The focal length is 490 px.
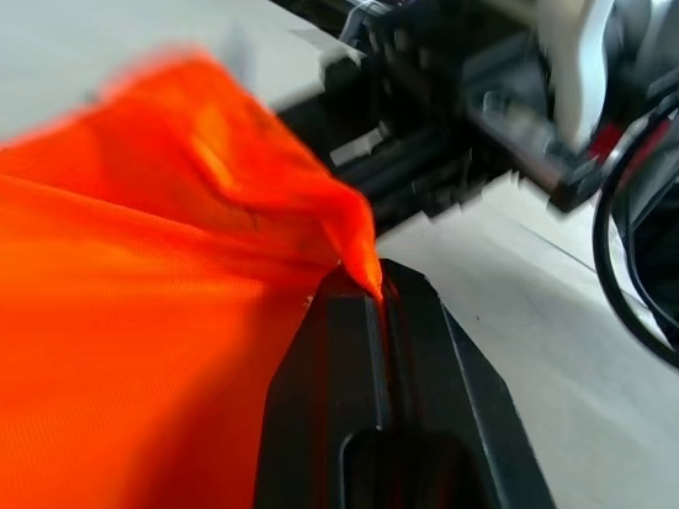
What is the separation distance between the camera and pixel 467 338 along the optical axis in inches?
2.79

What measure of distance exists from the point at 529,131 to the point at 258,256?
0.07 meters

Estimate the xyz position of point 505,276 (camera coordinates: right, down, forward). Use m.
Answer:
(0.099, 0.013, 0.295)

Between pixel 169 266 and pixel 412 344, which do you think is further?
pixel 169 266

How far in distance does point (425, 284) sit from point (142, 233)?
6.6cm

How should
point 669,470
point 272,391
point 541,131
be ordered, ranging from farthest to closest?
point 669,470 > point 541,131 > point 272,391

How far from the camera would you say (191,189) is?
0.12m

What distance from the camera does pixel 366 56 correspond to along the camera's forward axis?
132 mm

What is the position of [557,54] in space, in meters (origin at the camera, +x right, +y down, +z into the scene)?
(0.052, -0.048, 0.116)

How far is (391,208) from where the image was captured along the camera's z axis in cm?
12.0

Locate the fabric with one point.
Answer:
(112, 301)

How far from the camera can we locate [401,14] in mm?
123

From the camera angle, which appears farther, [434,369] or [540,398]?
[540,398]

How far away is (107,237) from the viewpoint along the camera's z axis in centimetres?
10.9

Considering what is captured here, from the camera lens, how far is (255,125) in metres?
0.12

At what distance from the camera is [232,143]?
11.9 centimetres

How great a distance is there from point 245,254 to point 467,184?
0.06 m
